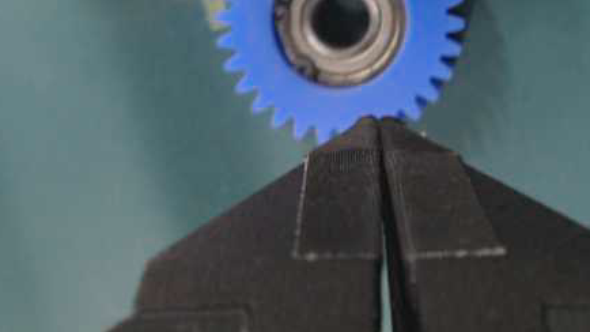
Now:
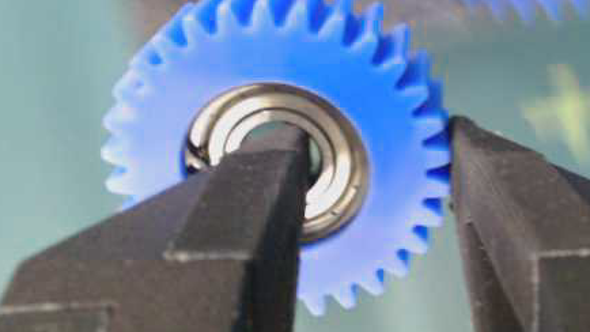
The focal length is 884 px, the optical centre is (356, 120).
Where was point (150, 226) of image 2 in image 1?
on the gripper
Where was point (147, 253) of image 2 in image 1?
on the gripper
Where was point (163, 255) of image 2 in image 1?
on the gripper
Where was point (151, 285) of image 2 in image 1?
on the gripper
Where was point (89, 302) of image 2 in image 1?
on the gripper
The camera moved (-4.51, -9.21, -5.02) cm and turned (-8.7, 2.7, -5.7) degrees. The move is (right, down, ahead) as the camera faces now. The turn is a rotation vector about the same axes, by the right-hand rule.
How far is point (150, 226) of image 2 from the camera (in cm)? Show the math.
In image 1: it moves with the camera, so can't triangulate
Estimated depth ≈ 10.6 cm
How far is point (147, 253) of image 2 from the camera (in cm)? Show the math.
In image 1: it moves with the camera, so can't triangulate
Estimated depth ≈ 9.8 cm
